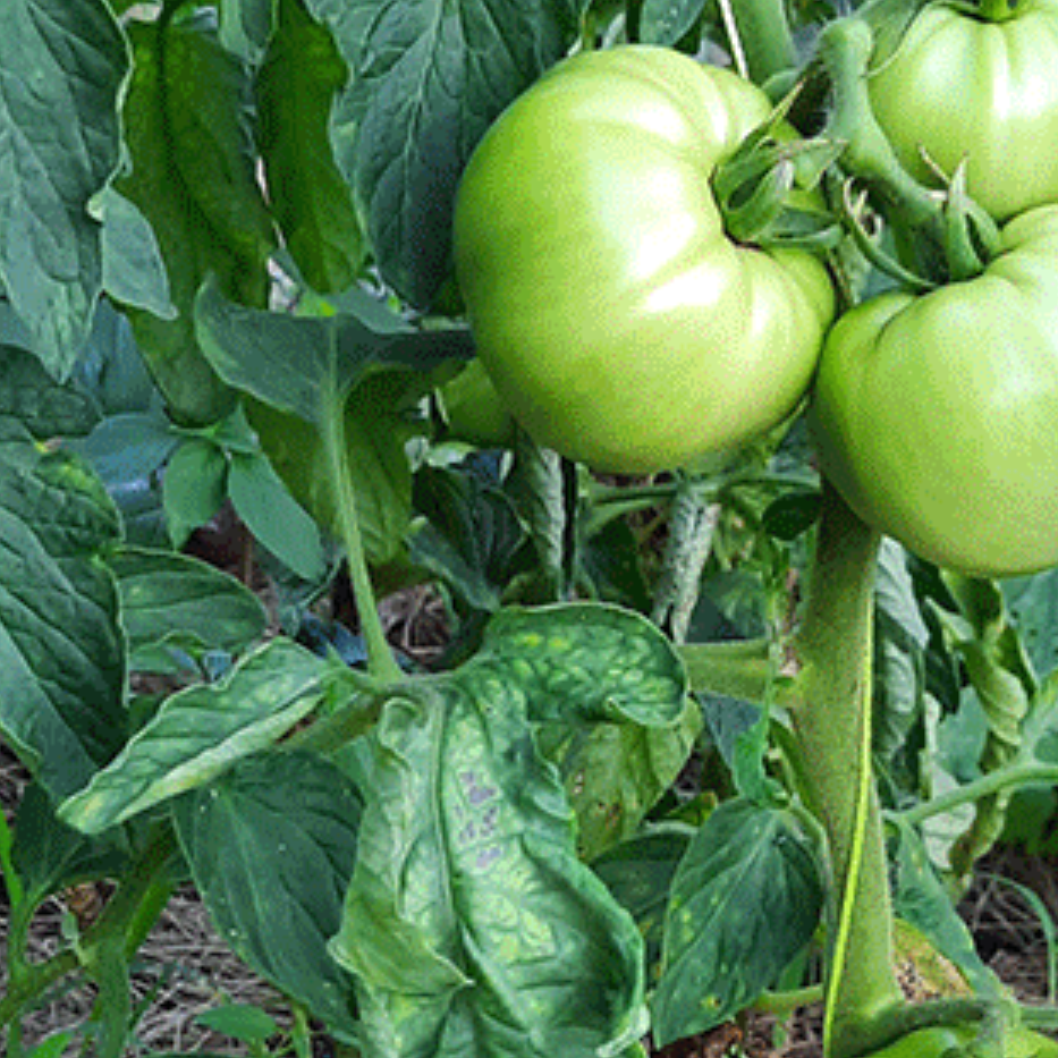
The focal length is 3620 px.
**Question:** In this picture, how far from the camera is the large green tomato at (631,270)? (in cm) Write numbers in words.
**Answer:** sixty-nine centimetres

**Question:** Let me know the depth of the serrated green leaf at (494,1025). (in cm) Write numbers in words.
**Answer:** seventy-two centimetres

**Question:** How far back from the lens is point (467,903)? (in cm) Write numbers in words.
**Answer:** seventy-one centimetres

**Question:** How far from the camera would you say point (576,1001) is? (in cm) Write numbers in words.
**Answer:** seventy-three centimetres

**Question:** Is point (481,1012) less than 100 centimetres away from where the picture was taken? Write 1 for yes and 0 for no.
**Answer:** 1

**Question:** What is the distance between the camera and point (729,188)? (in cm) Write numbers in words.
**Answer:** seventy centimetres

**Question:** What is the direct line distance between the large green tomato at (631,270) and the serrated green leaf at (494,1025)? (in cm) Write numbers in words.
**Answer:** sixteen centimetres

